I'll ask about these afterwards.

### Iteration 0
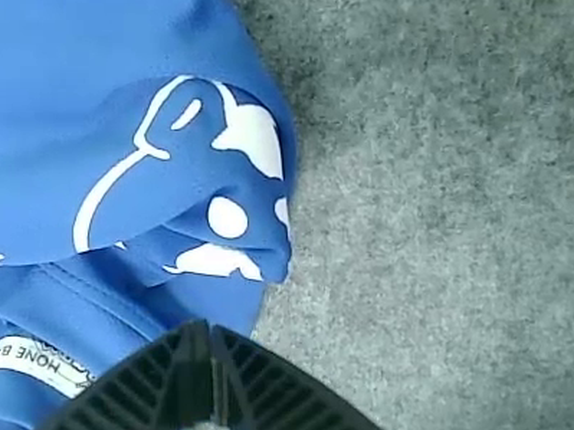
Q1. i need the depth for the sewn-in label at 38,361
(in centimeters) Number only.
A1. 19.2

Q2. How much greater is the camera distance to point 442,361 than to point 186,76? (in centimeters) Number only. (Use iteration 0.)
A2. 6.0


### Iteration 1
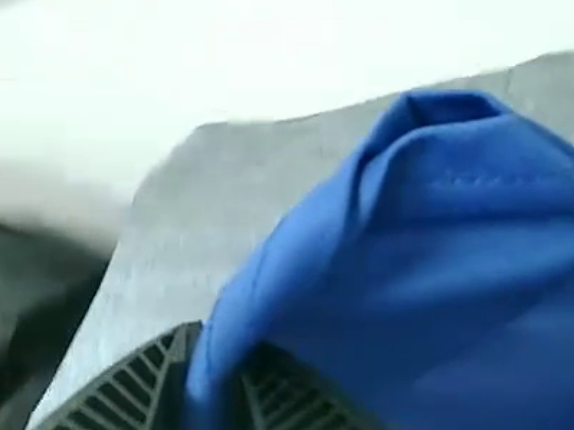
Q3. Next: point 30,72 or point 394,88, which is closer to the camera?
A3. point 394,88

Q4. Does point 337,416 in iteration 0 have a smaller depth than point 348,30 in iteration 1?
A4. yes

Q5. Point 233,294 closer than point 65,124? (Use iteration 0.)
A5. no

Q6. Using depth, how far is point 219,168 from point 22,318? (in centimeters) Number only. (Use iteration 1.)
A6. 23.6

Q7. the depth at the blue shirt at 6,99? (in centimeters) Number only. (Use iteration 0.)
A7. 17.6

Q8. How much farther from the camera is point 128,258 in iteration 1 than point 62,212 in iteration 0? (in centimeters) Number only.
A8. 44.3

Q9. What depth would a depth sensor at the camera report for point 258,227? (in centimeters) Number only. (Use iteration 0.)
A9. 15.7

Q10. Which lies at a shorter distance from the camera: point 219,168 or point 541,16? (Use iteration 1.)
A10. point 541,16

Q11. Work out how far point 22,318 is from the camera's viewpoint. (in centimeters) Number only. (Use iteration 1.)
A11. 60.3

